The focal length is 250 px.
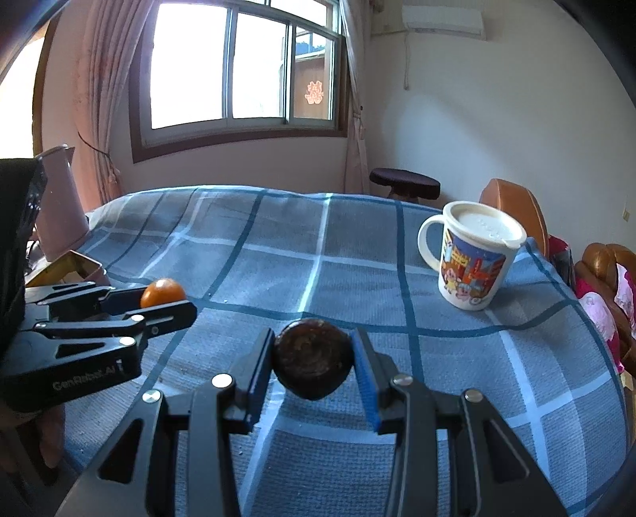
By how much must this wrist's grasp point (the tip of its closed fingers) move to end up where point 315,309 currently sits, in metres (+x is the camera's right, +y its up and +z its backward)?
(0.003, 0.002, -0.094)

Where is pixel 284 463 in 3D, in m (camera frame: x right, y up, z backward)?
(-0.015, -0.112, -0.109)

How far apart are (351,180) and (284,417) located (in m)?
2.437

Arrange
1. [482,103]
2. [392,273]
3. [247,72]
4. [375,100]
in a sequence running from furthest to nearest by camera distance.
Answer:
[375,100]
[482,103]
[247,72]
[392,273]

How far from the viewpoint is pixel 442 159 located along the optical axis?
1.867 m

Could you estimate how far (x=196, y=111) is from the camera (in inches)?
42.87

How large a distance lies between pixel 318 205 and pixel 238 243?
0.406 ft

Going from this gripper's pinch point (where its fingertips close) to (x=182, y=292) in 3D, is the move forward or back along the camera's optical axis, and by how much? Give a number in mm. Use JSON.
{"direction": "forward", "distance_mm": 26}

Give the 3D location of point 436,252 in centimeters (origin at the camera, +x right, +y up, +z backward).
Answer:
(16.1, 2.5, -28.2)

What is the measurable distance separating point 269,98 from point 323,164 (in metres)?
0.781

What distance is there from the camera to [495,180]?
39.06 inches

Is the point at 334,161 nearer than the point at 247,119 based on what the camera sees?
No

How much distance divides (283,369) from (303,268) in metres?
0.186

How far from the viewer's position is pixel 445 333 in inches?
7.96

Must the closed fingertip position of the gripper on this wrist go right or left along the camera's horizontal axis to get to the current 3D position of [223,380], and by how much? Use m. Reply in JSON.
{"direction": "left", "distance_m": 0.032}

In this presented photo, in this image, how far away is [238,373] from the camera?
0.274 ft

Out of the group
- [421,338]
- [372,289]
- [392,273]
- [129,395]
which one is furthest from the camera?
[392,273]

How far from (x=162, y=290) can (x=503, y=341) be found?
0.296 metres

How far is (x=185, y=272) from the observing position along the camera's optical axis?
0.880ft

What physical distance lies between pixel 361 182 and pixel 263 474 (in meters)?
2.454

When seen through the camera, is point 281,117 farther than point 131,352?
Yes

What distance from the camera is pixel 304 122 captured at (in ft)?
5.673

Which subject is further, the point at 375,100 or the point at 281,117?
the point at 375,100

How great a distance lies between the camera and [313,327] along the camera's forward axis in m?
0.112

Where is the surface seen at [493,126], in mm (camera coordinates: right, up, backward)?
(1589, 1268, -1373)

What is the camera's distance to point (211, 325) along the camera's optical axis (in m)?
0.206

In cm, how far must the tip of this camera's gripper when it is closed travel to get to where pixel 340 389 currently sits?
5.9
